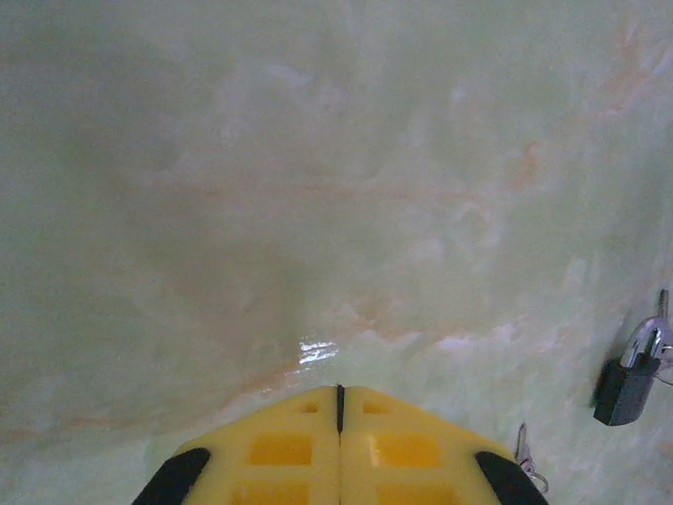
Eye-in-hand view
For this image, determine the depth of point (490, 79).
104 millimeters

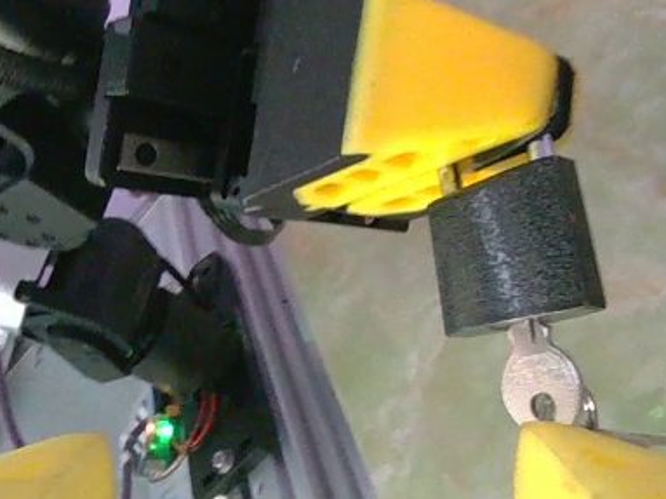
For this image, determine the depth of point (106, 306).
395 millimeters

